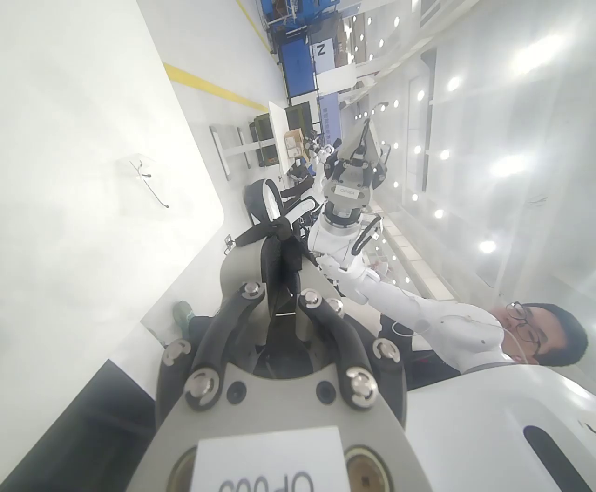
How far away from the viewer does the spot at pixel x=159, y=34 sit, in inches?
Maybe 57.7 in.
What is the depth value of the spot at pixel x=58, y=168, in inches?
Looks like 10.1 in.
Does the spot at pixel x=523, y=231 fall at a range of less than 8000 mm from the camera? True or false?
True
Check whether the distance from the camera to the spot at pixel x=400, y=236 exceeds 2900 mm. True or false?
True
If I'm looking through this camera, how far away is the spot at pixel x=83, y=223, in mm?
Roughly 273 mm from the viewpoint.
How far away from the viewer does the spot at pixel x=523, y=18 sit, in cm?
It's 307.9 cm away.
